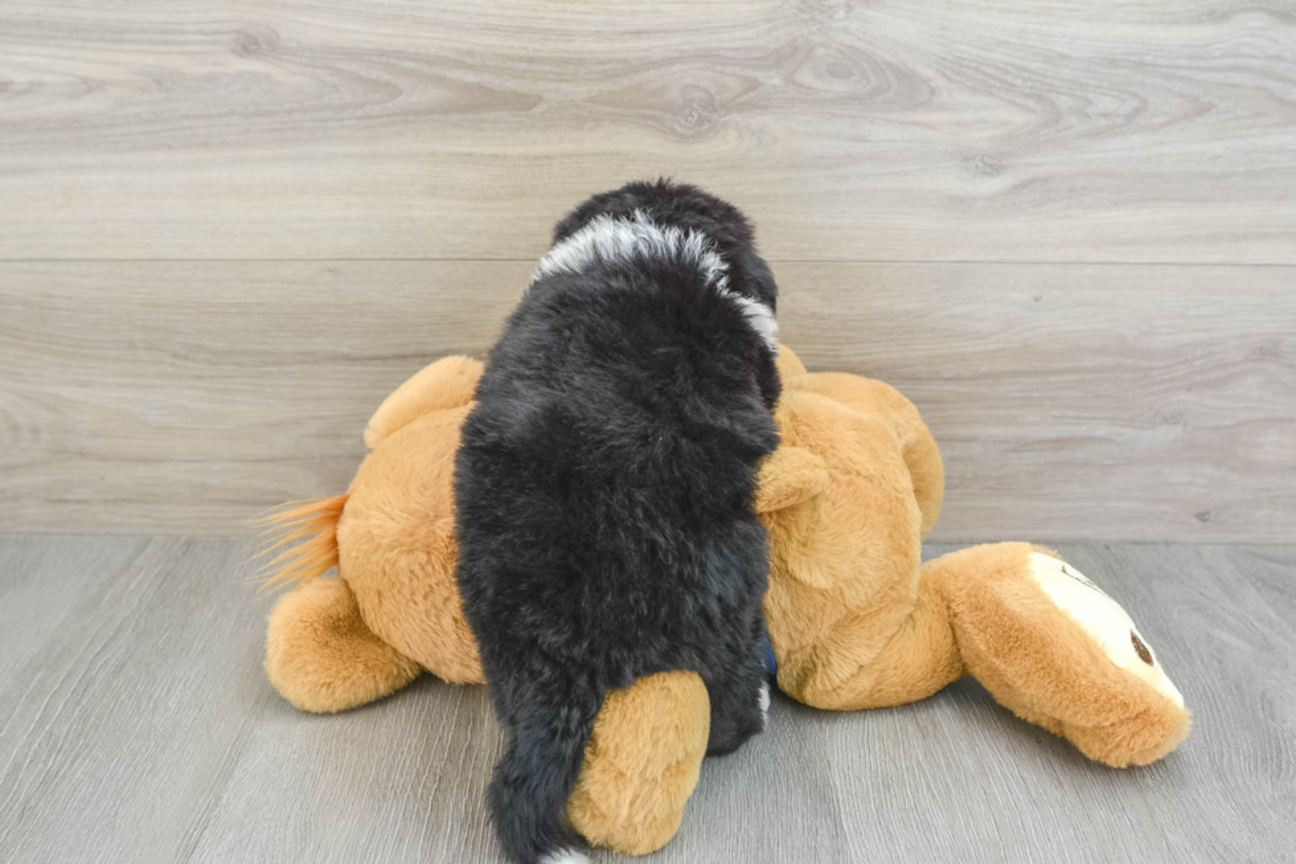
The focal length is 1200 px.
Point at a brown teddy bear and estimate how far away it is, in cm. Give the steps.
Pixel: (815, 600)
Endpoints: (273, 566), (1139, 633)
Apparent size = sqrt((1139 - 273)^2 + (633 - 566)^2) = 869 px
Actual size: about 56.0 cm
Depth = focal length * actual size / apparent size = 1200 * 56.0 / 869 = 77.3 cm
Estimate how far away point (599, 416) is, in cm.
67.5
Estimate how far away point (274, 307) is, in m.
0.964
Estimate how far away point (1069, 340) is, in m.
0.960
